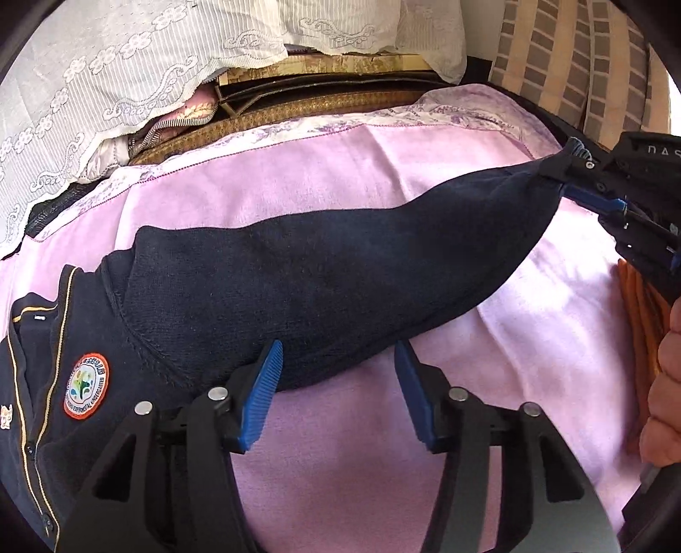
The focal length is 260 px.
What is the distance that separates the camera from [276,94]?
35.0 cm

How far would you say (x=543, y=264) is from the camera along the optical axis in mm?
159

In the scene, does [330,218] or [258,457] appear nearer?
[258,457]

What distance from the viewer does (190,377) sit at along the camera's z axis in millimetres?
114

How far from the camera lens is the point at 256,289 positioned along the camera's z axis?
0.471ft

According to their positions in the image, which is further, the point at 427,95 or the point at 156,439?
the point at 427,95

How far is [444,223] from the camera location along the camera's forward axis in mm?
150

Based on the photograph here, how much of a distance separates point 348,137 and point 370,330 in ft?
0.636

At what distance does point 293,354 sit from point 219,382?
0.136 feet

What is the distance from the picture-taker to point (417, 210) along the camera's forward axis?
16.7 centimetres

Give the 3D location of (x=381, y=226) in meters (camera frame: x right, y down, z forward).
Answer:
(0.028, -0.033, 0.162)

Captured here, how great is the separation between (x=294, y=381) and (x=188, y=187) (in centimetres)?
19.7

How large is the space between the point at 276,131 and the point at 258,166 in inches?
3.21

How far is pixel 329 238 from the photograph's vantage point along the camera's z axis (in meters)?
0.149

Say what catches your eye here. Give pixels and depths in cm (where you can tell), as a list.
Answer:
- pink sheet (340, 179): 20.2 cm
- small navy knit cardigan (106, 332)
- round badge (87, 386)

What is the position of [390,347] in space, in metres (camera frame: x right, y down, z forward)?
(0.026, 0.034, 0.125)

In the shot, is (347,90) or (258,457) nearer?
(258,457)

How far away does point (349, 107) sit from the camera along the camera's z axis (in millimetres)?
404
